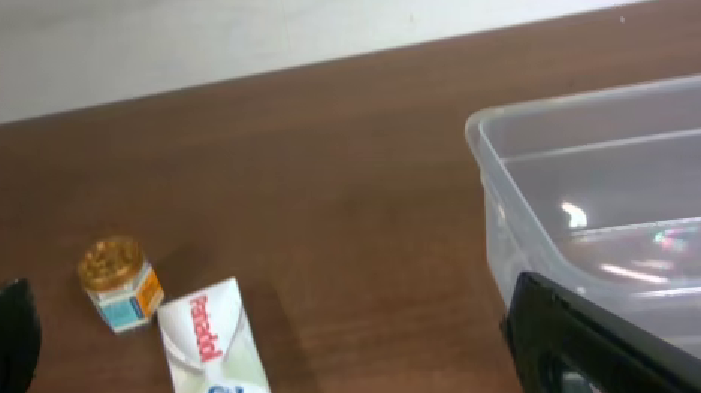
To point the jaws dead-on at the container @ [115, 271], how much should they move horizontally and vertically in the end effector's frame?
0.098 metres to the left, then 0.132 metres down

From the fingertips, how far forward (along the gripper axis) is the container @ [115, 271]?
approximately 0.153 metres

